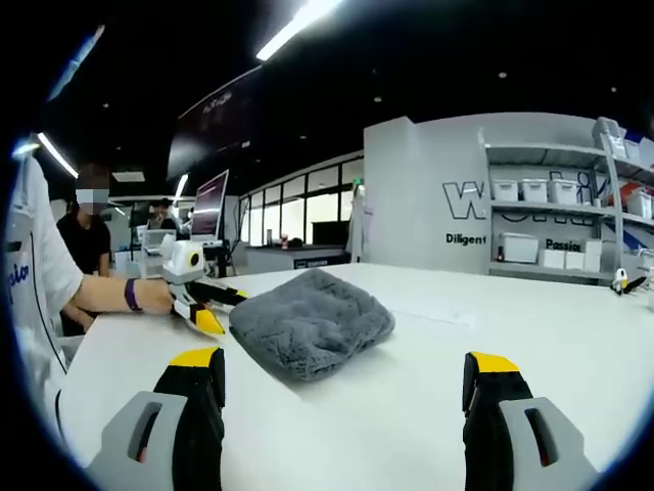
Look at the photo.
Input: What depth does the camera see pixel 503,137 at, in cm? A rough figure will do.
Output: Its depth is about 177 cm.
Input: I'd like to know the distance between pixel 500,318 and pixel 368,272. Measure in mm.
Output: I'd say 622 mm.
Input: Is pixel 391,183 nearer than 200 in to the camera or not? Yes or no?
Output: yes
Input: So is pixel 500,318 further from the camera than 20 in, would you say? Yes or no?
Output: no
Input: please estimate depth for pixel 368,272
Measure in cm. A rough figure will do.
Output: It's 92 cm away.
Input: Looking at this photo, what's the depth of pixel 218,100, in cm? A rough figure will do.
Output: Looks like 58 cm.
